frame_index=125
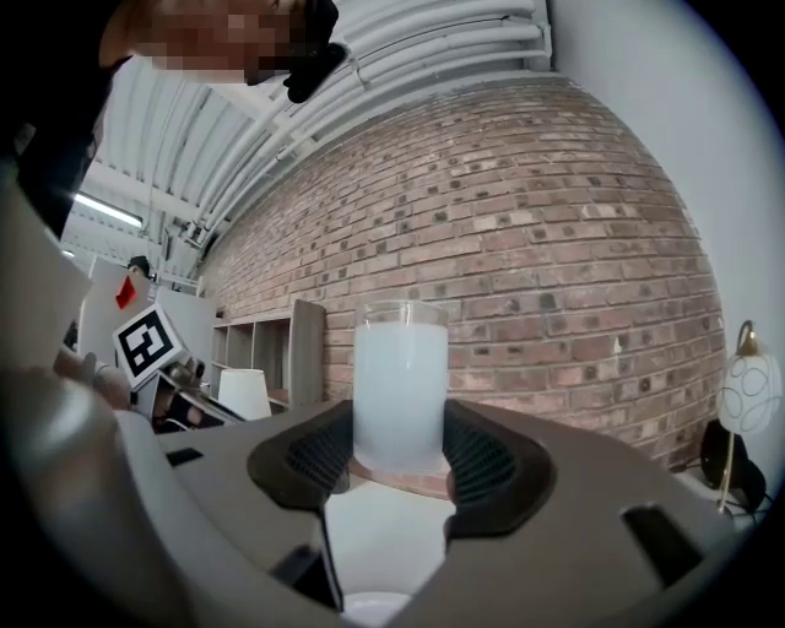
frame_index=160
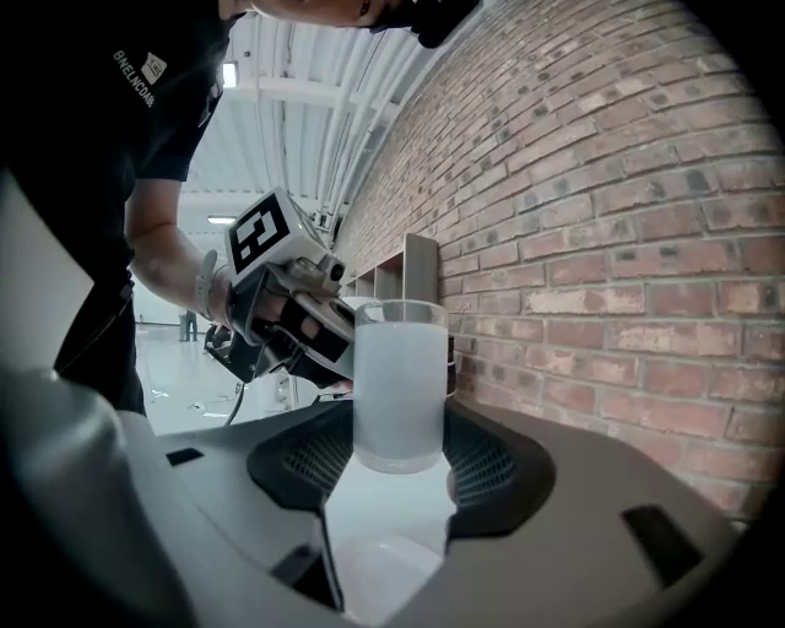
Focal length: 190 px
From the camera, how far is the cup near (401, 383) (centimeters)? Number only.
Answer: 8.2
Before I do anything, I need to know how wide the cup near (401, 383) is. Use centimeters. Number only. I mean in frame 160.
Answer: 4.8
